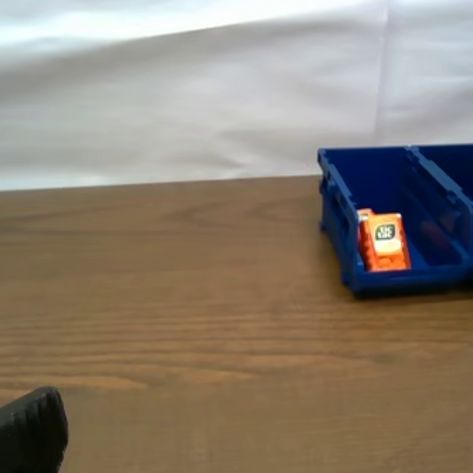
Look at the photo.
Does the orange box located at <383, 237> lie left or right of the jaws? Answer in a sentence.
Pretty sure it's right.
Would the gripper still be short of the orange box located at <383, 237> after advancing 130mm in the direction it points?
yes
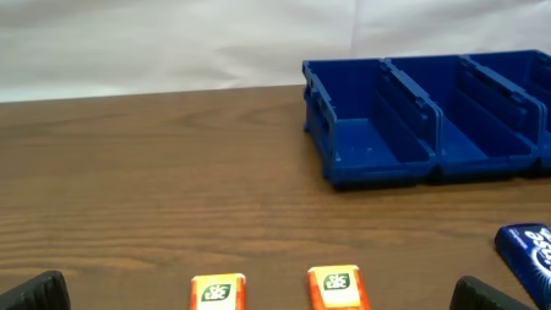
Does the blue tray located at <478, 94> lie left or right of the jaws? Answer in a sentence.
Pretty sure it's right.
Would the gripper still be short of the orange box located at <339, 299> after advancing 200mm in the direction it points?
no
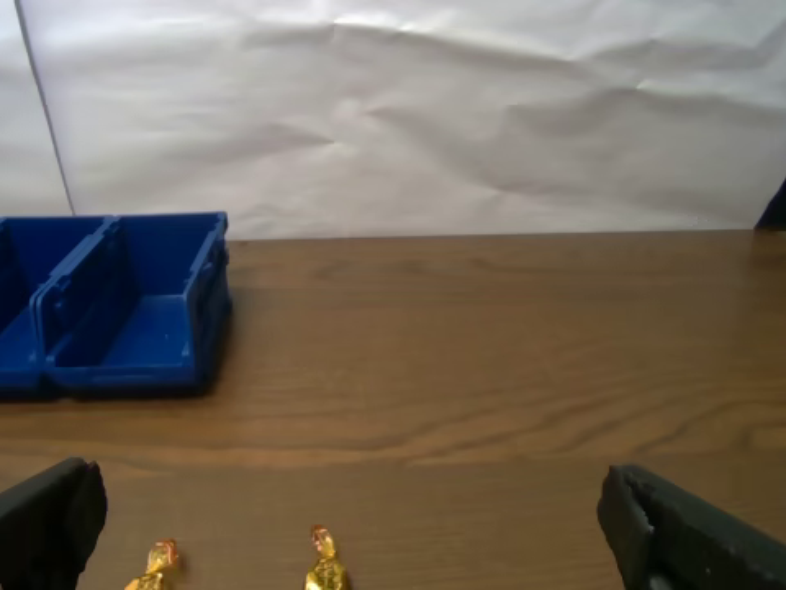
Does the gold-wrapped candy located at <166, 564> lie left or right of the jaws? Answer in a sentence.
Pretty sure it's left.
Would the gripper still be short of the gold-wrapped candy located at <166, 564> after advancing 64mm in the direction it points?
yes
